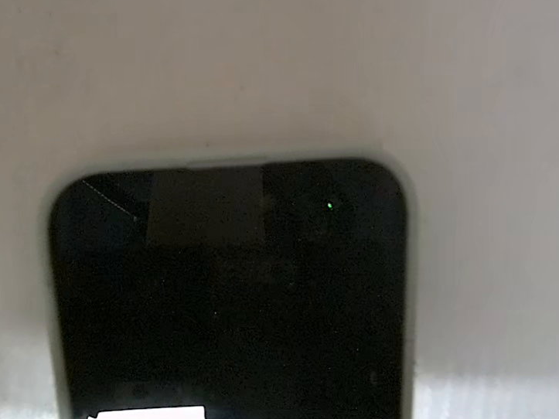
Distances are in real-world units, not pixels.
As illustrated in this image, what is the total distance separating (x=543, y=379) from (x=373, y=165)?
0.213 ft

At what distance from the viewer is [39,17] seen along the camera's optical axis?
97 millimetres

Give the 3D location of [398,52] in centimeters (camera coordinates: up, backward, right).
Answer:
(2.9, -10.8, 2.3)

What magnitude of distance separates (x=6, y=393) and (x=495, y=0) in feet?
0.424

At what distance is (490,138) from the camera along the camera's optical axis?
0.114 m

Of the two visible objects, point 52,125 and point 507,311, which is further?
point 507,311

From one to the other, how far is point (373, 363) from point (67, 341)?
0.069 metres

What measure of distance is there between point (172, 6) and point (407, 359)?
88 millimetres

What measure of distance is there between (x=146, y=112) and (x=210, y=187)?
1.9cm

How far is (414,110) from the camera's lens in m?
0.111

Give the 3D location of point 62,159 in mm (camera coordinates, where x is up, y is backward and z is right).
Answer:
(9, -103, -45)

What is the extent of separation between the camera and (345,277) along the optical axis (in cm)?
11.5

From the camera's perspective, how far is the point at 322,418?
12.0 cm

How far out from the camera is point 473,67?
0.111 m

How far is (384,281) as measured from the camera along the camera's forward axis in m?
0.116

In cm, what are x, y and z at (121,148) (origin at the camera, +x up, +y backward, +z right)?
(1.2, -10.4, -3.3)

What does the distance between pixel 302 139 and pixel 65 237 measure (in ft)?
0.175

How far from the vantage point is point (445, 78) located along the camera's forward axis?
110mm

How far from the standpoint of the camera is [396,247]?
0.115 m
